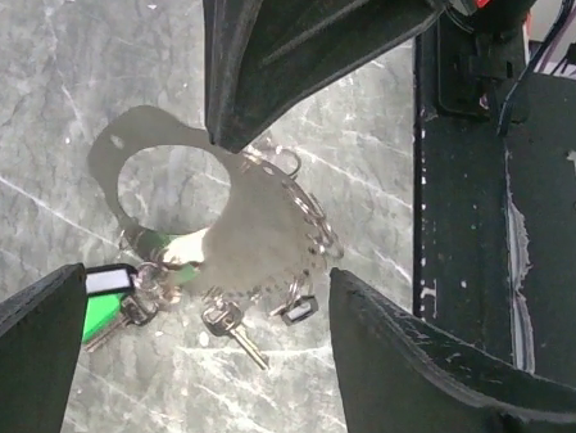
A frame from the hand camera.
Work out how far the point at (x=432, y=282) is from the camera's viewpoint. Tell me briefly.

Relative to the camera, the point at (x=432, y=282) sits at a depth of 383mm.

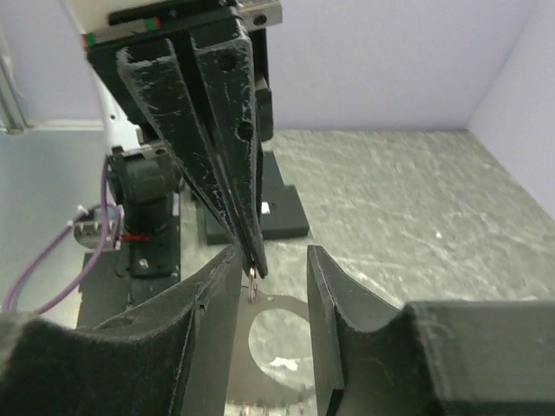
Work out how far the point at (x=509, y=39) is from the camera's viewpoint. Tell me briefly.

Relative to the camera, the point at (x=509, y=39) sits at a depth of 797mm.

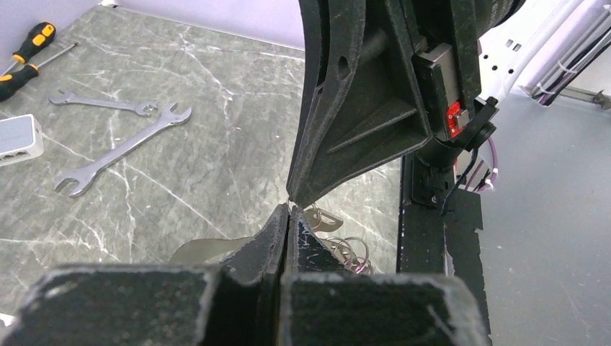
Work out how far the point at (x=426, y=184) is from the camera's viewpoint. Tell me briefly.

Relative to the camera, the point at (x=426, y=184) sits at a depth of 485mm.

